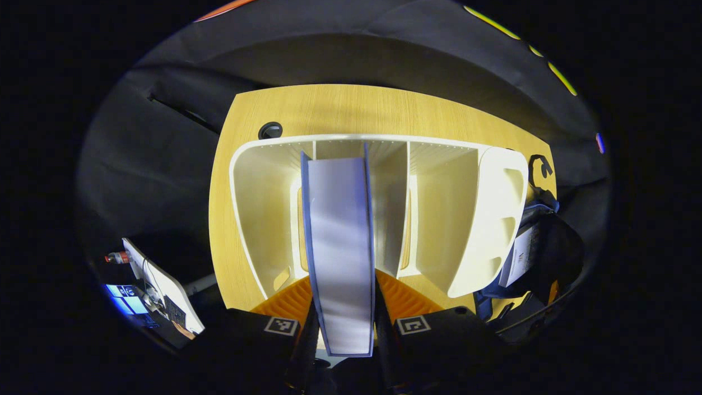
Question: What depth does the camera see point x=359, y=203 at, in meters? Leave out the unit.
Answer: 0.108

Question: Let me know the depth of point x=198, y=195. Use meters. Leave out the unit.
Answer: 0.644

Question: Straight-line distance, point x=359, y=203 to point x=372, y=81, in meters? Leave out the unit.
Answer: 0.387

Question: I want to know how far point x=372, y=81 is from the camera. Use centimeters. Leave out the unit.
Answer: 33.1

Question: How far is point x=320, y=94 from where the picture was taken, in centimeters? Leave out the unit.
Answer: 34.4

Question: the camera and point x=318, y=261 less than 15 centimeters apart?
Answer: yes

